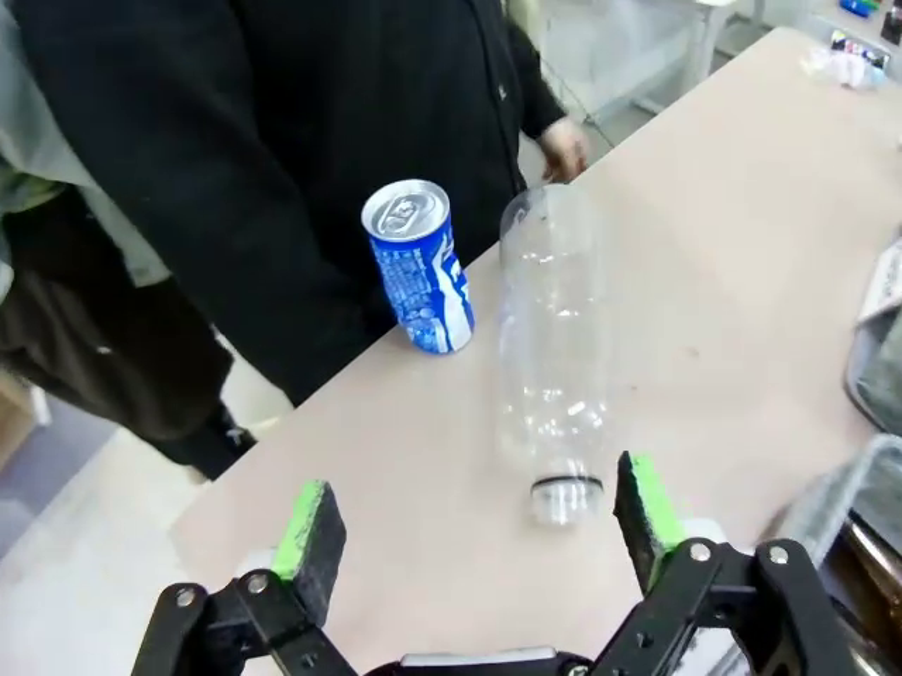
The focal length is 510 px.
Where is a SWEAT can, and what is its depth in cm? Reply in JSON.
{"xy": [405, 217], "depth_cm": 28.9}
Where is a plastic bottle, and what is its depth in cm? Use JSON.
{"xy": [558, 454], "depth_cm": 26.5}
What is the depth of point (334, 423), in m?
0.363
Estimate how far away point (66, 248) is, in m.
0.453
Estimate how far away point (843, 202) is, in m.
0.422
